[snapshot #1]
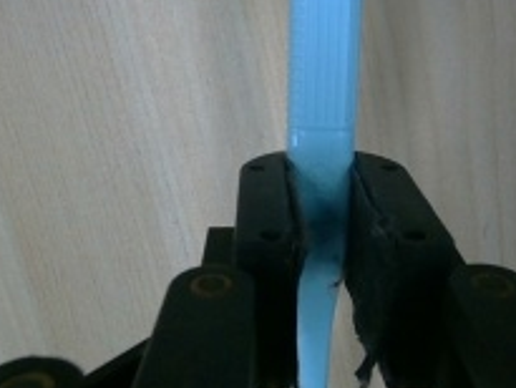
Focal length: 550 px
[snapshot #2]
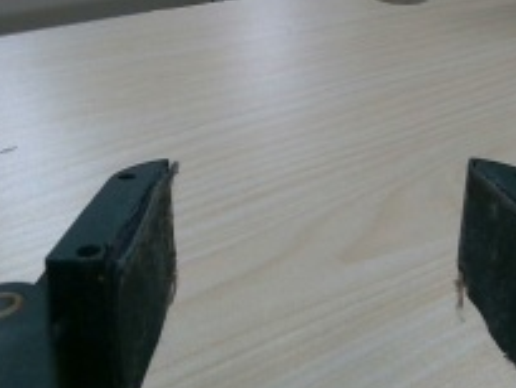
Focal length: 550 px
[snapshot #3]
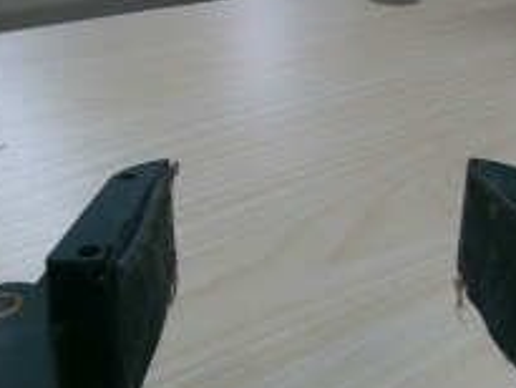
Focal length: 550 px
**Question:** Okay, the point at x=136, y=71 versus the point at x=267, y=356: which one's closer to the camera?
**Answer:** Between the point at x=136, y=71 and the point at x=267, y=356, the one more in the foreground is the point at x=267, y=356.

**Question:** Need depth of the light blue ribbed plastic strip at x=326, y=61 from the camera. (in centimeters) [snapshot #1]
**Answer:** The light blue ribbed plastic strip at x=326, y=61 lies at roughly 8.4 cm from the camera.

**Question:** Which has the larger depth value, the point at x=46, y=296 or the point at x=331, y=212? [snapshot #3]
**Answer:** As for the point at x=46, y=296 and the point at x=331, y=212, the farther away is the point at x=331, y=212.

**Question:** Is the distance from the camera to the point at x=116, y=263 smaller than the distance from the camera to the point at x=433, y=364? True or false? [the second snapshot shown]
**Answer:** True

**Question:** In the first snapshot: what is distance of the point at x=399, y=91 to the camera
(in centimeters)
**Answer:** Relative to the camera, the point at x=399, y=91 sits at a depth of 14.0 cm.

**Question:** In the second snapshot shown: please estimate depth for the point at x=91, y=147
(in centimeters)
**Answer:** In camera coordinates, the point at x=91, y=147 has a depth of 27.0 cm.

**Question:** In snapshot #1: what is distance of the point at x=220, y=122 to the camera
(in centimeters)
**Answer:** The depth of the point at x=220, y=122 is 14.6 cm.

